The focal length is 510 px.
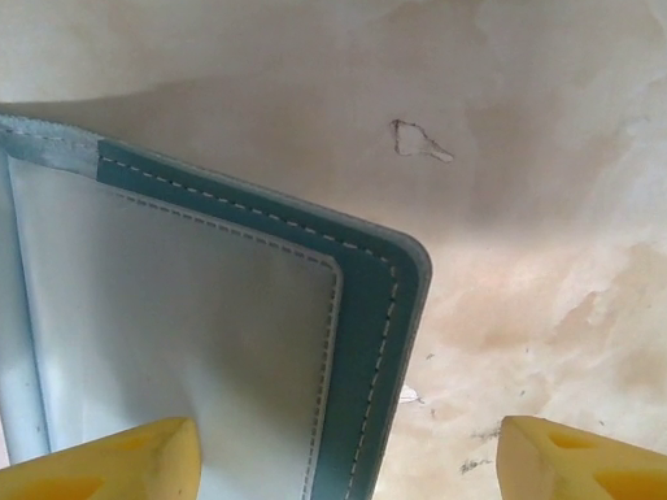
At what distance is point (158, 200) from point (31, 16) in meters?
0.038

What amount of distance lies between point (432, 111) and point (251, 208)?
52 millimetres

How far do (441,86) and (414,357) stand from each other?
71 millimetres

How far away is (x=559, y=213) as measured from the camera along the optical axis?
0.127 metres

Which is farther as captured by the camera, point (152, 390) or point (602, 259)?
point (602, 259)

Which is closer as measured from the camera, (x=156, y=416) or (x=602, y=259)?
(x=156, y=416)

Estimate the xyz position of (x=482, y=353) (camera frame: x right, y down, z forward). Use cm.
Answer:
(4.2, 2.9, 14.3)

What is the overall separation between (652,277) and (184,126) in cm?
13.4

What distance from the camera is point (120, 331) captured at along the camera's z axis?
3.80 inches

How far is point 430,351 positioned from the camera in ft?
0.454

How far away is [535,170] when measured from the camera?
12.0cm

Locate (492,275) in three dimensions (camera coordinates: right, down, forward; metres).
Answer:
(0.041, 0.007, 0.132)

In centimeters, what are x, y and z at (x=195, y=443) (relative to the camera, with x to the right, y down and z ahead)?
(-2.5, 3.5, 9.2)

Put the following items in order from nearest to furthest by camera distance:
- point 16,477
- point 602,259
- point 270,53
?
point 16,477 → point 270,53 → point 602,259

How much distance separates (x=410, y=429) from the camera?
0.150 metres

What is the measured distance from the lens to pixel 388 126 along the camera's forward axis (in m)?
0.107

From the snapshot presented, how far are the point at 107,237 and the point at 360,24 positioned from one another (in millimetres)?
61

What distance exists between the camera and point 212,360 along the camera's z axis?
88 millimetres

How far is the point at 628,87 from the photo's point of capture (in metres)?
0.116

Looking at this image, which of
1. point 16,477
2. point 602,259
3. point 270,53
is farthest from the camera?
point 602,259

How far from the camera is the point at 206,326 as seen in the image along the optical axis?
0.284 feet

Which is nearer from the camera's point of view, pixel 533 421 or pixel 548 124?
pixel 533 421

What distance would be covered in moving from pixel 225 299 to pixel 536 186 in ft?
0.266
